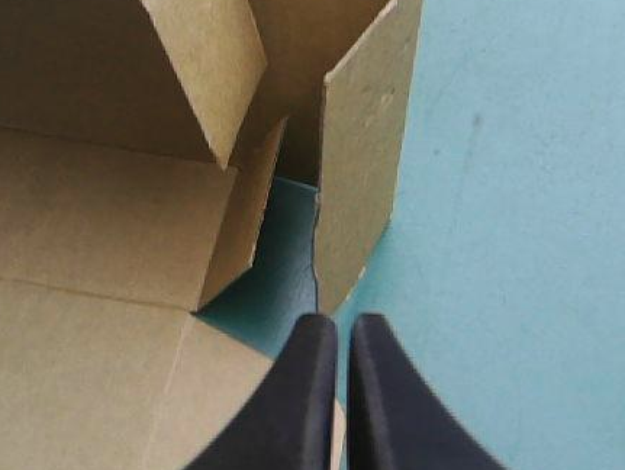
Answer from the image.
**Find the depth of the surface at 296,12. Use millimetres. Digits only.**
330

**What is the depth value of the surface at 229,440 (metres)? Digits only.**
0.084

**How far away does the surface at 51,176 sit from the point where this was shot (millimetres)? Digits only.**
418

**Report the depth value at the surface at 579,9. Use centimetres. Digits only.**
50.6

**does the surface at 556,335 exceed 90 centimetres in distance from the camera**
No.

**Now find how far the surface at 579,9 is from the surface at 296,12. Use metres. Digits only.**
0.274

